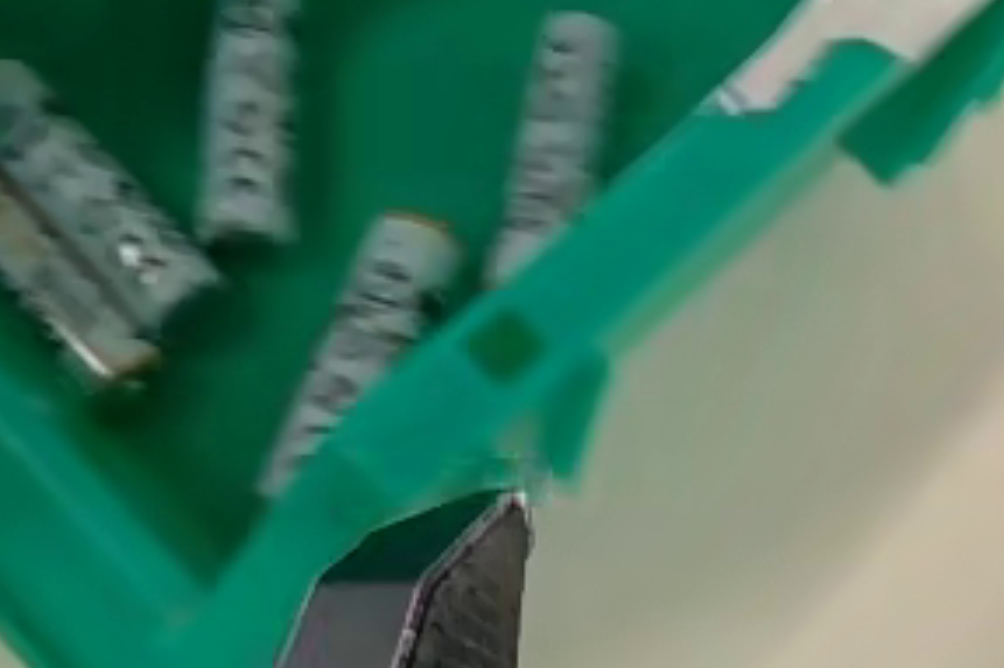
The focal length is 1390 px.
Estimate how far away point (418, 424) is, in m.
0.134
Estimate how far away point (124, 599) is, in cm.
15.1
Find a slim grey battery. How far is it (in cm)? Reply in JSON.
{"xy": [54, 162], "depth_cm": 19.9}
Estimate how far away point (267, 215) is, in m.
0.210
